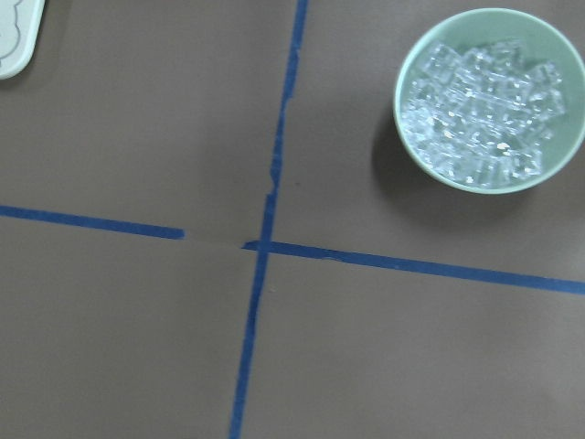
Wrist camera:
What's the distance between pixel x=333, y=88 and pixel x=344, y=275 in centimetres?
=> 16.3 cm
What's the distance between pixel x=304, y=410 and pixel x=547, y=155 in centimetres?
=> 27.6 cm
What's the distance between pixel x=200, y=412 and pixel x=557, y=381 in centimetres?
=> 29.5 cm
